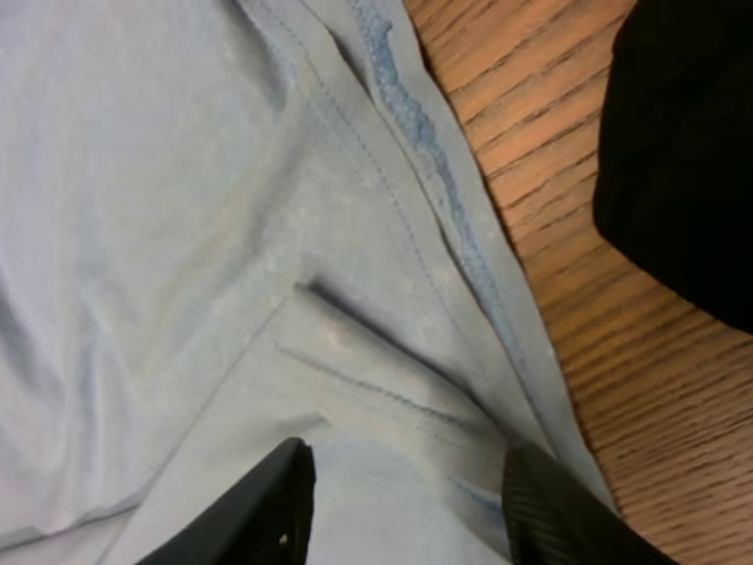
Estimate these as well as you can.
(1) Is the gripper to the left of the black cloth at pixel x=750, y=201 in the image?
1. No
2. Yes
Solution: 2
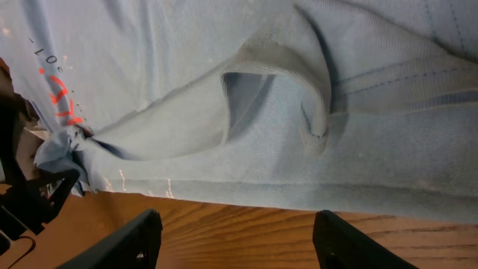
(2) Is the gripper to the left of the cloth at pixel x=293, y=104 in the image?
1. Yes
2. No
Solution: 1
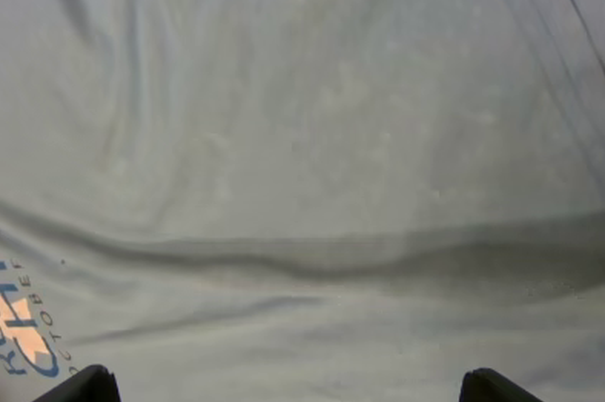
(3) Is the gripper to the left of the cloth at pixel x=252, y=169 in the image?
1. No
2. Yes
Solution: 1
